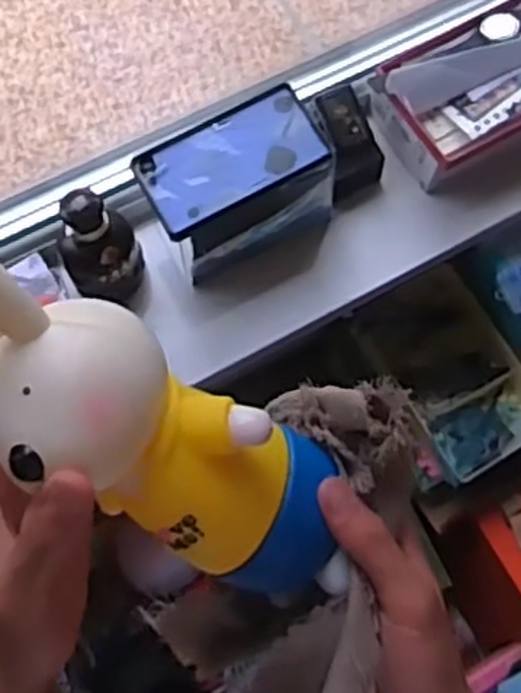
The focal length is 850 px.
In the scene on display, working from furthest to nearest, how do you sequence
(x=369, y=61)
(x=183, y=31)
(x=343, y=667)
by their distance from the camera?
(x=183, y=31) > (x=369, y=61) > (x=343, y=667)

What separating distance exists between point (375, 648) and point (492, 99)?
1.539ft

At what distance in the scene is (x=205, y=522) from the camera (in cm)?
35.3

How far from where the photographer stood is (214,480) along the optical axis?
34.5 cm

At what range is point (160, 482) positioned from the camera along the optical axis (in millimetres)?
341

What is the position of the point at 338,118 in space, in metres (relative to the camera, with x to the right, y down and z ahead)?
(0.064, -0.187, 0.685)

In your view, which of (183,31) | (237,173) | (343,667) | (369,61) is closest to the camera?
(343,667)

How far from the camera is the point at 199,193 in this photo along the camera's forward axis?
0.611 m

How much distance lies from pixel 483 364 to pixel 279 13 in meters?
0.402

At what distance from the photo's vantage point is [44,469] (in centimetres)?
30.8

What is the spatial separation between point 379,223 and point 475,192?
9.3cm

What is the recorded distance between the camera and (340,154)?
689 millimetres

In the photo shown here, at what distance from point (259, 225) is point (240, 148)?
0.067 m

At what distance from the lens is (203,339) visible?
2.488ft

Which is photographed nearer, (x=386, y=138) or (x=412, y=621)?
(x=412, y=621)

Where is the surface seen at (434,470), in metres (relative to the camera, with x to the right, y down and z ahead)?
(0.175, 0.124, 0.866)

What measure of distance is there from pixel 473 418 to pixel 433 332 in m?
0.099

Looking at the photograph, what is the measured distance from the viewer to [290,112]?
0.626 m

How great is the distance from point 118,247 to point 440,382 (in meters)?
0.406

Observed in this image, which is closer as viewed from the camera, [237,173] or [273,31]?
[237,173]

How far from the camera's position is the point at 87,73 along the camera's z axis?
2.486ft

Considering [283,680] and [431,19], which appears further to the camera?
[431,19]

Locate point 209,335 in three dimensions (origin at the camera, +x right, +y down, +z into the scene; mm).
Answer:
(-45, -10, 758)
